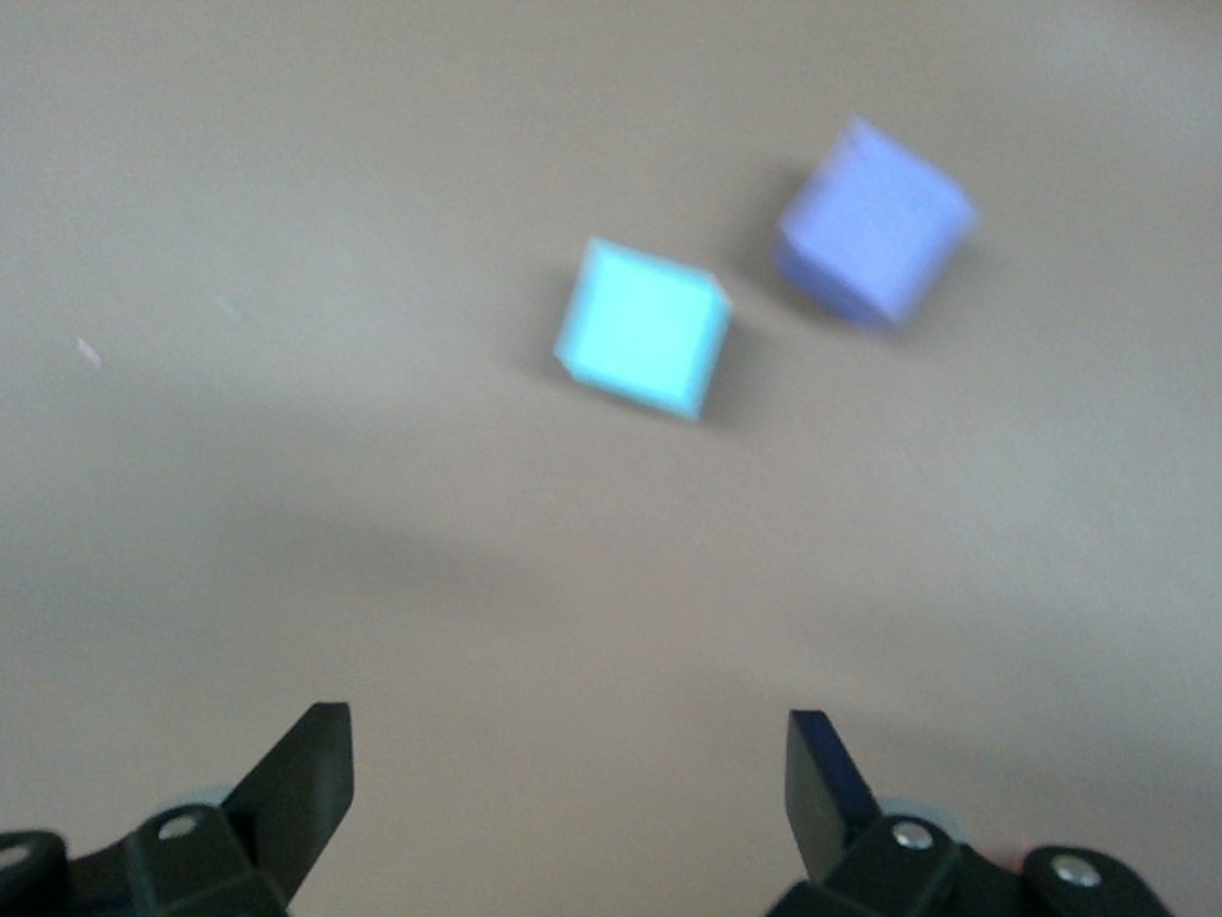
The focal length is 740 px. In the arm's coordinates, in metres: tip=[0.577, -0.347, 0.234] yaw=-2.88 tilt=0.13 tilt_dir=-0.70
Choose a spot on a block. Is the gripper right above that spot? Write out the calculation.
Block: pixel (875, 224)
Going straight down, the gripper lands at: (631, 587)
Error right in the image ≈ 0.115 m
Error up in the image ≈ 0.170 m
Image right, in the arm's axes = (cos(yaw), sin(yaw)) = (cos(-2.88), sin(-2.88)) = (-0.966, -0.259)
Image up, in the arm's axes = (-sin(yaw), cos(yaw)) = (0.259, -0.966)
Move = error right * image right + error up * image up = 0.115 * (-0.966, -0.259) + 0.170 * (0.259, -0.966) = (-0.067, -0.194) m
Goal = tip + move = (0.577, -0.347) + (-0.067, -0.194) = (0.510, -0.541) m
Distance to move = sqrt((-0.067)^2 + (-0.194)^2) = 0.205 m
Lined up (within 0.02 m)? 0.205 >= 0.02, so no
